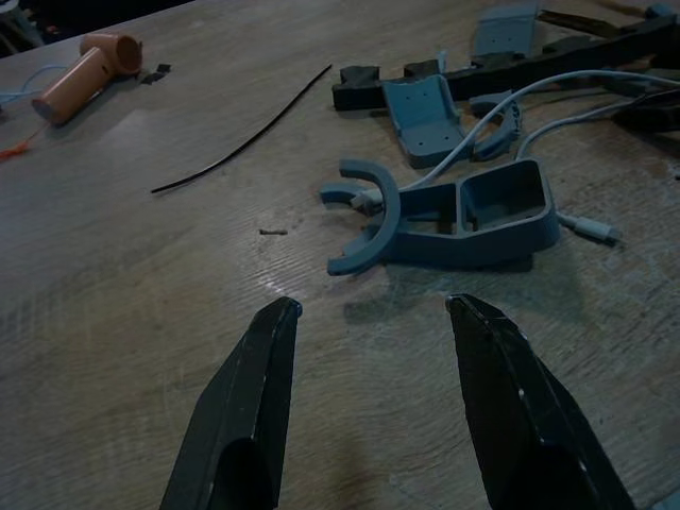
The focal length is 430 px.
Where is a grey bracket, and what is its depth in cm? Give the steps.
Position in the image: (471, 211)
Edges: (428, 187), (449, 268)
Size in pixels = sqrt((449 - 428)^2 + (268 - 187)^2) = 84 px
True size ≈ 4.5 cm
Distance from the camera = focal length * true size / size in pixels = 430 * 4.5 / 84 = 23.0 cm
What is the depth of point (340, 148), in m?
0.301
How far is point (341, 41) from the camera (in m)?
0.409
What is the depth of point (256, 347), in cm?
8.2
